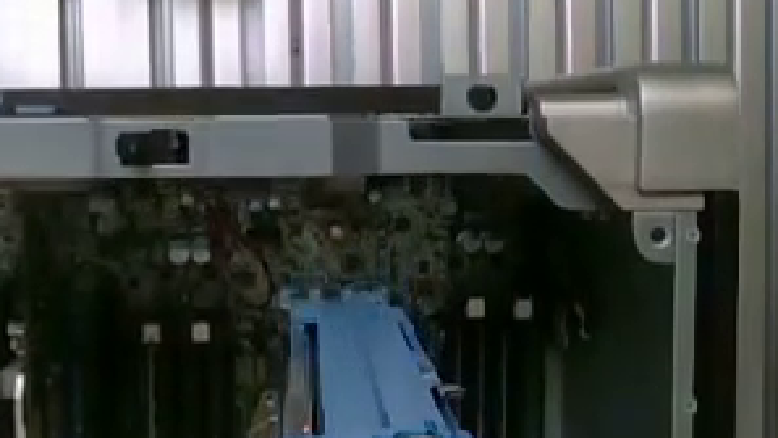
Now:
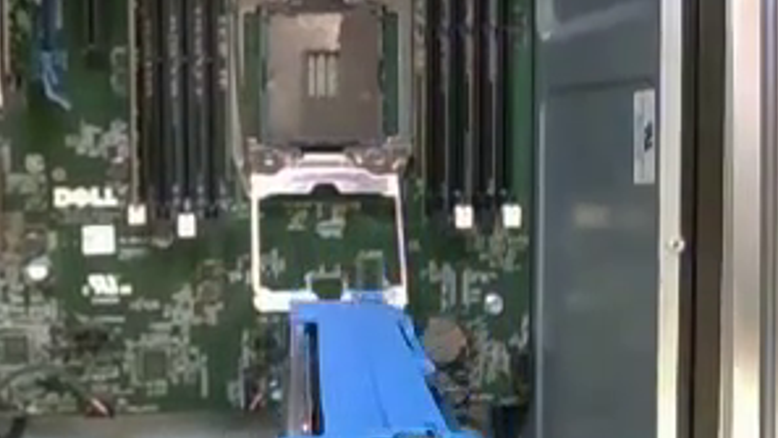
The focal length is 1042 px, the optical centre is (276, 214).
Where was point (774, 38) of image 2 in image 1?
[775, 432]
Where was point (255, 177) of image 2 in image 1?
out of view
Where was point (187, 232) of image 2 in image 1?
out of view
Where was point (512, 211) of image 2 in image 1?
out of view
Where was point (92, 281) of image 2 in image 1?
out of view
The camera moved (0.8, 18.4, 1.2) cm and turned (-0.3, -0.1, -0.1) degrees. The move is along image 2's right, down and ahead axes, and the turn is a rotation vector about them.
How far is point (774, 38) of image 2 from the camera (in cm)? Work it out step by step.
In image 1: (775, 432)
Lens distortion: small
Without the rotation = (775, 432) rotated by (0.3, 0.1, 0.1) degrees = (776, 427)
Disparity in y = 427 - 38 = 389 px
Pixels from centre = 427 - 214 = 213 px
Depth = (focal length * move down - pixels from centre * move ahead) / disparity = (1042 * 18.4 - 213 * 1.2) / 389 = (19172.8 - 255.6) / 389 = 18917.2 / 389 = 48.6 cm
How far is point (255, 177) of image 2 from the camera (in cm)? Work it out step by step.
In image 1: out of view, so can't triangulate
Depth ≈ 43.6 cm
